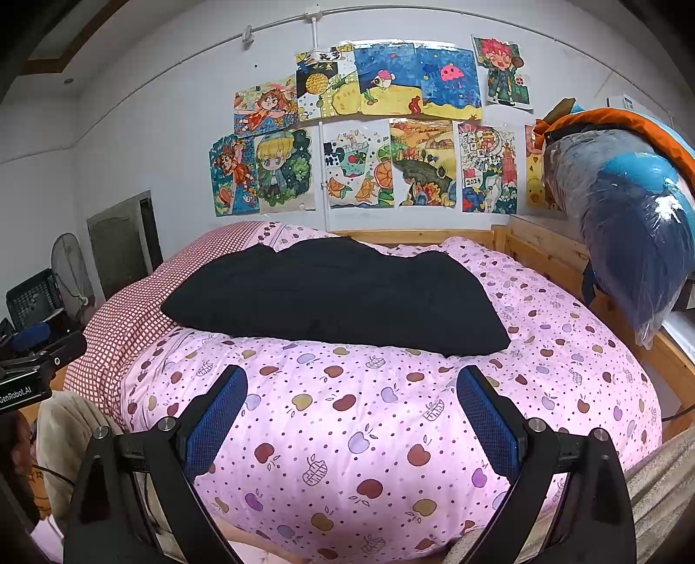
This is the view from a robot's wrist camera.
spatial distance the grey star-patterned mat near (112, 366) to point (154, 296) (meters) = Not in this picture.
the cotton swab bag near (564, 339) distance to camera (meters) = Not visible.
